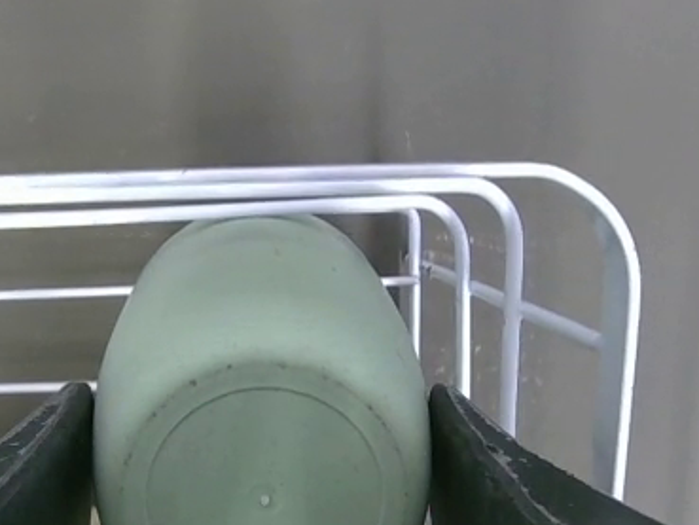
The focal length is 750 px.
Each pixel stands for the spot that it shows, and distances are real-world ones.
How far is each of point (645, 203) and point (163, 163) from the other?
0.152 metres

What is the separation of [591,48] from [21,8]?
17.2cm

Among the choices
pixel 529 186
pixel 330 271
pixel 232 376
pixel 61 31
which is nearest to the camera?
pixel 232 376

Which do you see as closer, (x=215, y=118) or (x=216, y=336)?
(x=216, y=336)

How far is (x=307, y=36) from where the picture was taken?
226mm

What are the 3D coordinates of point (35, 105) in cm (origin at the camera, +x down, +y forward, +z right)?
(-4.8, 22.1, -9.6)

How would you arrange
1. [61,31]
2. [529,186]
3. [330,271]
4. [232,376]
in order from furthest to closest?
[529,186], [61,31], [330,271], [232,376]

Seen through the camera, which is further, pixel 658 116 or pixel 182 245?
pixel 658 116

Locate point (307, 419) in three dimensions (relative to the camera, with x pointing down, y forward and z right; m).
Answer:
(0.024, 0.113, -0.007)

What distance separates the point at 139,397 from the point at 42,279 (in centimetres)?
13.6

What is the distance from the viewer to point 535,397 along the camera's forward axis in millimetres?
252

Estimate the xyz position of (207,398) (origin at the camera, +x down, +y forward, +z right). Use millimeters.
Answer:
(21, 110, -22)

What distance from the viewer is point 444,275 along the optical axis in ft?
0.779

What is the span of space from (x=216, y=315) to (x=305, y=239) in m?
0.040

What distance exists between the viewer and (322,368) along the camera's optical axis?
11.2cm

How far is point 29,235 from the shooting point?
22.6 cm

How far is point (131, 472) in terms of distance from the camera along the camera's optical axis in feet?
0.364

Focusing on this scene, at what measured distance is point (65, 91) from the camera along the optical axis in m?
0.221

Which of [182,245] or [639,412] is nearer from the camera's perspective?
[182,245]

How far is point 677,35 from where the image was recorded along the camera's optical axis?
236 millimetres

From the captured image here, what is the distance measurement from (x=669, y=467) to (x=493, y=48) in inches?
6.06

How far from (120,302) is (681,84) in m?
0.187

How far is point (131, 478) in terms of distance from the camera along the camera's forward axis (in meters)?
0.111
